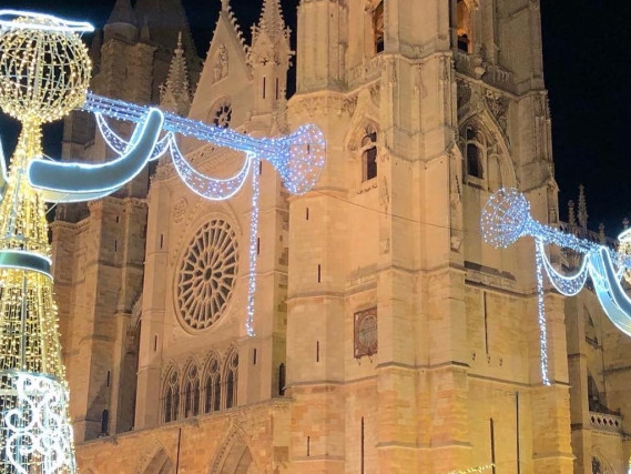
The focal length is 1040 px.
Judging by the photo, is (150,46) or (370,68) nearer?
(370,68)

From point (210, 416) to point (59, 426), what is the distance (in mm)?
19424

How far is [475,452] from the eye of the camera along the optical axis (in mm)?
27030

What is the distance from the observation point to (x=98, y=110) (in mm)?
18249

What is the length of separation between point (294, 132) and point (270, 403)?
751 cm

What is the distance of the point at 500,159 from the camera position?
30.3 m

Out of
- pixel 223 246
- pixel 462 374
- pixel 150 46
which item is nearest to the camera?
pixel 462 374

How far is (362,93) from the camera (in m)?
29.6

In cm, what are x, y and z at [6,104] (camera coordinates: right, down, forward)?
(-371, -158, 1244)

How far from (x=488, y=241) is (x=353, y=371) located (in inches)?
205

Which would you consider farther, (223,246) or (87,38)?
(87,38)

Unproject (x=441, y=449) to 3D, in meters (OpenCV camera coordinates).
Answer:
(3.09, 5.18, 25.72)

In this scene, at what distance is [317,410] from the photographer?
27564mm

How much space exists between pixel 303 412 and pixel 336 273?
3907 mm

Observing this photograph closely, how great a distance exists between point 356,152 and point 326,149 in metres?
0.86

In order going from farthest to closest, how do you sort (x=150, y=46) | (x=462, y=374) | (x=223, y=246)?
(x=150, y=46), (x=223, y=246), (x=462, y=374)

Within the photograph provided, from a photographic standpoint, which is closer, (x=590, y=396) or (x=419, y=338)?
(x=419, y=338)

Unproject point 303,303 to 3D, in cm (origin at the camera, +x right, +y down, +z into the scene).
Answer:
(-33, 181, 2855)

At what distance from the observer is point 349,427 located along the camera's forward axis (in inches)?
1083

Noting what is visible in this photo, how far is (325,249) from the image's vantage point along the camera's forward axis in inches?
1131

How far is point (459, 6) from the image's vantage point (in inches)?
1240

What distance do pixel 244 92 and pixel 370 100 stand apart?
6.22 meters

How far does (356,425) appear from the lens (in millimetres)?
27340
